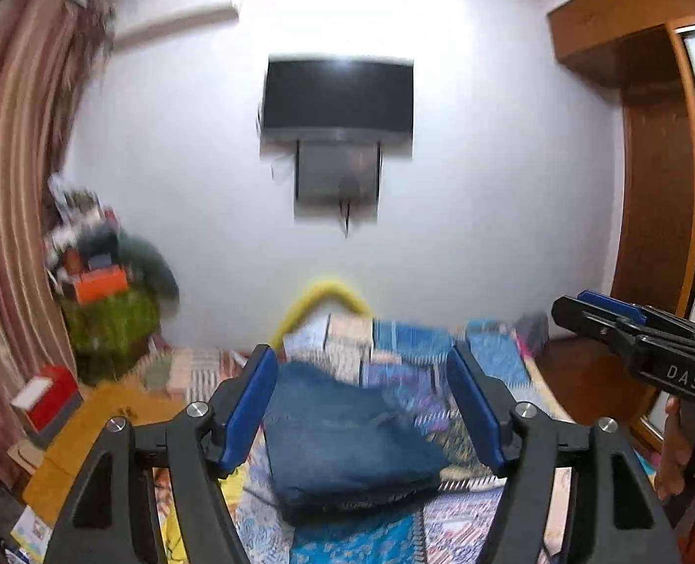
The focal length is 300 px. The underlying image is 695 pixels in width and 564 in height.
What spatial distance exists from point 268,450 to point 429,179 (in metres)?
1.426

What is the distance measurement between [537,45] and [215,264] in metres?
2.413

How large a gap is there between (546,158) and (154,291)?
2396 millimetres

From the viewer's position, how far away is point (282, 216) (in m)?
1.441

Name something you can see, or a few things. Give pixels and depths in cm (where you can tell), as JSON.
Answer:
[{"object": "bed", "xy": [371, 546]}, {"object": "folded jeans", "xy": [352, 442], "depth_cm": 38.3}]

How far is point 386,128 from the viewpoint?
4.249 ft

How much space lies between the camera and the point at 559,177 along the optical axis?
1492mm

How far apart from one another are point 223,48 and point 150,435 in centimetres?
175.4

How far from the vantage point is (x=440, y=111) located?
4.392 feet

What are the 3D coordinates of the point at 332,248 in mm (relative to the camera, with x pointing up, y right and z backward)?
(169, -73, -1511)

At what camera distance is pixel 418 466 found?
0.355 m

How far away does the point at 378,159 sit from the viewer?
1.331 m

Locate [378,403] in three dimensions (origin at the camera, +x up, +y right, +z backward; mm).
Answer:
(-209, 52, -490)

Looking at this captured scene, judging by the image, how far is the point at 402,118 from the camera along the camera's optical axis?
4.220ft

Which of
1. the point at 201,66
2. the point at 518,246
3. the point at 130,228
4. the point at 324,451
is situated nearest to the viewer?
the point at 324,451

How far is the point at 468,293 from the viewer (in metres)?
1.657

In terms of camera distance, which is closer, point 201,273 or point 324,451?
point 324,451

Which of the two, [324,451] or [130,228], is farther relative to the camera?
[130,228]
